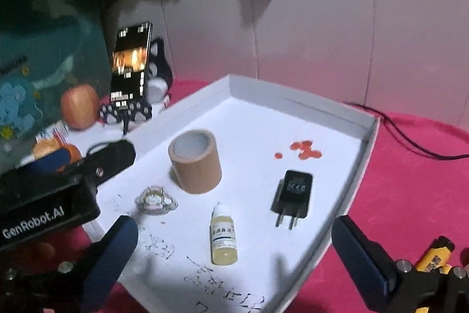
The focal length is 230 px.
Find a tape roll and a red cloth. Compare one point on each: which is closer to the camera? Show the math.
Tape roll: at (194, 150), depth ≈ 23.3 cm
Red cloth: at (410, 199), depth ≈ 19.5 cm
Compare the depths: 19.5 < 23.3
Answer: red cloth
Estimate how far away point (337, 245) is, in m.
0.100
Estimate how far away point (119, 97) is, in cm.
34.6
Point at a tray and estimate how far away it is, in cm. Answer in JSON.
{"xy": [218, 309], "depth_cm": 14.6}
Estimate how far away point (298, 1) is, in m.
0.293
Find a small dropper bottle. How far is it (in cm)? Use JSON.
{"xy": [223, 226], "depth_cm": 18.5}
